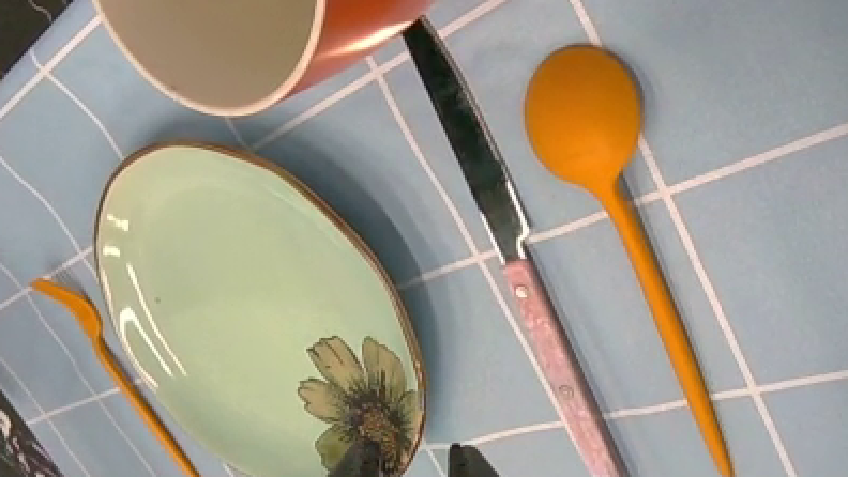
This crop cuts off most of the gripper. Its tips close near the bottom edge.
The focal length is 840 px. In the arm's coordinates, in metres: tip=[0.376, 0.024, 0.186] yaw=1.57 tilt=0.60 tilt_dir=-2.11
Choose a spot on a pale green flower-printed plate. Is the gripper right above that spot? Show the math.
Pale green flower-printed plate: pixel (258, 317)
Going straight down, the gripper lands at: (687, 155)
Error right in the image ≈ -0.195 m
Error up in the image ≈ -0.118 m
Image right, in the arm's axes = (cos(yaw), sin(yaw)) = (cos(1.57), sin(1.57)) = (0.001, 1.000)
Image up, in the arm's axes = (-sin(yaw), cos(yaw)) = (-1.000, 0.001)
Move = error right · image right + error up · image up = -0.195 · (0.001, 1.000) + (-0.118) · (-1.000, 0.001) = (0.118, -0.195) m
New position = tip + move = (0.376, 0.024) + (0.118, -0.195) = (0.494, -0.171) m
Length of the move = √(0.118² + (-0.195)²) = 0.228 m
Lined up (within 0.02 m)? 0.228 ≥ 0.02, so no
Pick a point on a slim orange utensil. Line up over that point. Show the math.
Slim orange utensil: pixel (67, 296)
Going straight down, the gripper lands at: (687, 155)
Error right in the image ≈ -0.350 m
Error up in the image ≈ -0.149 m
Image right, in the arm's axes = (cos(yaw), sin(yaw)) = (cos(1.57), sin(1.57)) = (0.001, 1.000)
Image up, in the arm's axes = (-sin(yaw), cos(yaw)) = (-1.000, 0.001)
Move = error right · image right + error up · image up = -0.350 · (0.001, 1.000) + (-0.149) · (-1.000, 0.001) = (0.149, -0.350) m
New position = tip + move = (0.376, 0.024) + (0.149, -0.350) = (0.525, -0.326) m
Length of the move = √(0.149² + (-0.350)²) = 0.380 m
Lined up before moving (within 0.02 m)? 0.380 ≥ 0.02, so no
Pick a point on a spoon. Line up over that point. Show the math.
Spoon: pixel (581, 108)
Going straight down, the gripper lands at: (687, 155)
Error right in the image ≈ -0.032 m
Error up in the image ≈ 0.014 m
Image right, in the arm's axes = (cos(yaw), sin(yaw)) = (cos(1.57), sin(1.57)) = (0.001, 1.000)
Image up, in the arm's axes = (-sin(yaw), cos(yaw)) = (-1.000, 0.001)
Move = error right · image right + error up · image up = -0.032 · (0.001, 1.000) + 0.014 · (-1.000, 0.001) = (-0.014, -0.032) m
New position = tip + move = (0.376, 0.024) + (-0.014, -0.032) = (0.362, -0.008) m
Length of the move = √((-0.014)² + (-0.032)²) = 0.035 m
Lined up before moving (within 0.02 m)? 0.035 ≥ 0.02, so no
